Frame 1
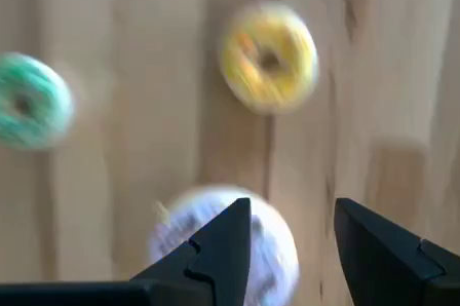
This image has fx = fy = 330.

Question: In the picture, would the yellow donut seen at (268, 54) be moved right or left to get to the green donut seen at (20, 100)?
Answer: left

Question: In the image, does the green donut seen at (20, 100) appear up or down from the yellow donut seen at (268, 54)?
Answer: down

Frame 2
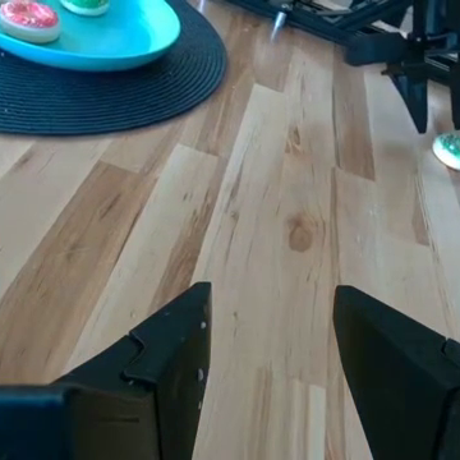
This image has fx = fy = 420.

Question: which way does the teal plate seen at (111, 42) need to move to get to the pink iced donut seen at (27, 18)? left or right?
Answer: left

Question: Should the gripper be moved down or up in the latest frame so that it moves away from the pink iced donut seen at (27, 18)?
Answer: down

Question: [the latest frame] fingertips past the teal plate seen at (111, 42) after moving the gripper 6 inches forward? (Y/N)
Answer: N

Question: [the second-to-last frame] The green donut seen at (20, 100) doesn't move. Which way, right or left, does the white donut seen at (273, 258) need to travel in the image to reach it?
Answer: left

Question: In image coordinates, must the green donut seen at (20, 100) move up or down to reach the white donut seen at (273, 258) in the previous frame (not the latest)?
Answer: down

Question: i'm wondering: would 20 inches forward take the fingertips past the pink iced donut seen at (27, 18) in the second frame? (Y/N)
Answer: Y

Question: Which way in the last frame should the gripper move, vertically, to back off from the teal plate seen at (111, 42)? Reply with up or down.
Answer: down

